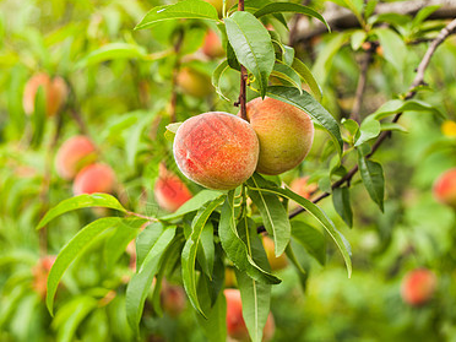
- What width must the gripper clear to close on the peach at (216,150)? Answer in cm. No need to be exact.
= 6
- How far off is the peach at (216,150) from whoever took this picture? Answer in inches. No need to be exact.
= 22
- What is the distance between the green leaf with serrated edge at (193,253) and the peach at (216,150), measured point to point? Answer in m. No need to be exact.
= 0.08
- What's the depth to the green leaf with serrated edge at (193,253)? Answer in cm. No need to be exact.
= 55
